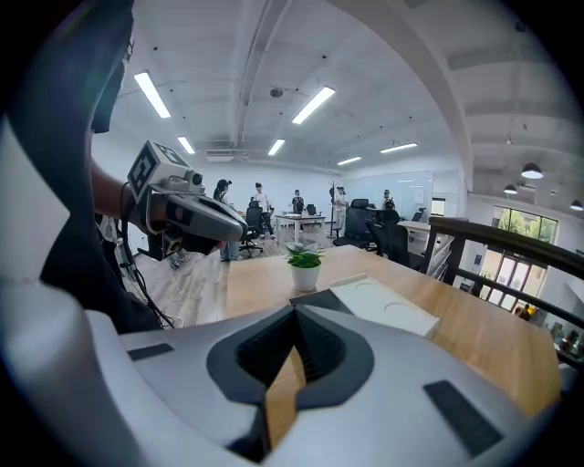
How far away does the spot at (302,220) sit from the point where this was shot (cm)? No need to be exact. 295
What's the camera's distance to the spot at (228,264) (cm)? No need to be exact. 237
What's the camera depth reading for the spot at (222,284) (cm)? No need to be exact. 177
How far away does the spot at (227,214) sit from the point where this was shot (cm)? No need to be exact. 17
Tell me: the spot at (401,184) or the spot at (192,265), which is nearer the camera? spot at (192,265)
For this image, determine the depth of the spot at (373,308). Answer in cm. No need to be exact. 27
